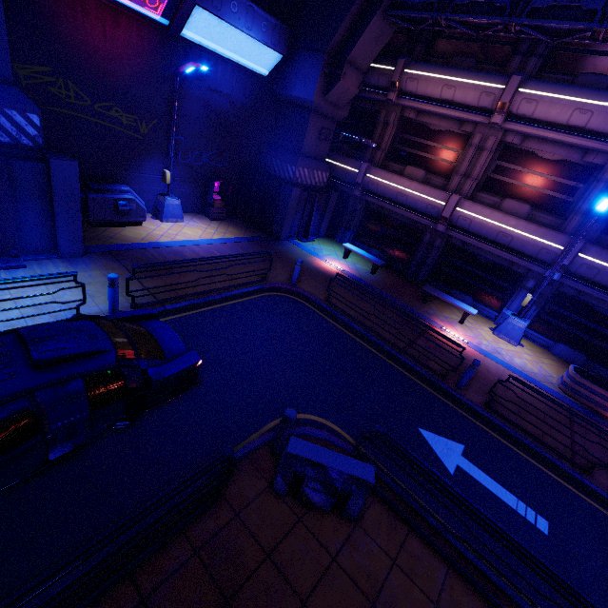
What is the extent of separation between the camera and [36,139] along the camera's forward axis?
7839mm

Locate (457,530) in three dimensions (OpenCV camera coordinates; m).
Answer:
(2.83, 4.18, 5.63)

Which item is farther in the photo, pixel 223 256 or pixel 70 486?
pixel 223 256

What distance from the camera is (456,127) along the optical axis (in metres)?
14.3

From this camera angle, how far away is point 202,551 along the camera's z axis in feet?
13.6

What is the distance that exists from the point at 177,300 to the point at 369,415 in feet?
20.4

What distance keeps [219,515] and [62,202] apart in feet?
29.2

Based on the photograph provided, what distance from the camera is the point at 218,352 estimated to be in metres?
7.84

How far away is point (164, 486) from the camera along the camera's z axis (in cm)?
486

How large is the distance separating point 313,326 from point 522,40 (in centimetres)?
1423

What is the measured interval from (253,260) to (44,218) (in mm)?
6813

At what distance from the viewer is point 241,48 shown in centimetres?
1290

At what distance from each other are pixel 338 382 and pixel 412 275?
10.6 metres

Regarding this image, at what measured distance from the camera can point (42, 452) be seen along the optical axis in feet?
13.3

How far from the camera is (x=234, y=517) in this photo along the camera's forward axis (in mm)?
4604

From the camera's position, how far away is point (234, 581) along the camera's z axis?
3978 mm

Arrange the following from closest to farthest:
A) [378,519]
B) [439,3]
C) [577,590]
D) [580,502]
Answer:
[577,590] → [378,519] → [580,502] → [439,3]

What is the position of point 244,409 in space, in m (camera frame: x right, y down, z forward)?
(-1.29, 2.27, 6.56)

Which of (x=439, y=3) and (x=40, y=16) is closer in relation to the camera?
(x=40, y=16)

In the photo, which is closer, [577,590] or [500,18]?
[577,590]

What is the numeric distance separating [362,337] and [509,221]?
8.55 metres

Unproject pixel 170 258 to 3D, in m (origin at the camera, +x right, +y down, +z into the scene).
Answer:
(-4.82, -1.65, 11.01)

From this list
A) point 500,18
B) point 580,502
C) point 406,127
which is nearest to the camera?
point 580,502
